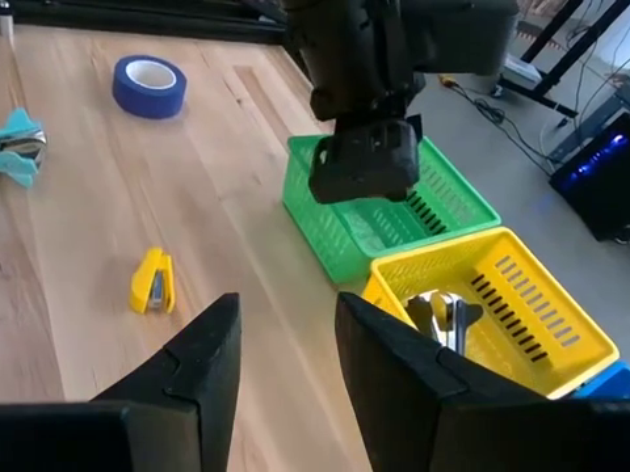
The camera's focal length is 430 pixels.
From the camera's view, is it false that the staple remover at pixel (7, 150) is to the right of the gripper?

Yes.

Suppose the picture were reflected as in a mirror. Where would the staple remover sit relative to the gripper, left or right?

Right.

Is the horizontal gap from the green basket at pixel (433, 215) to the left edge bigger than half the image width?

Yes.

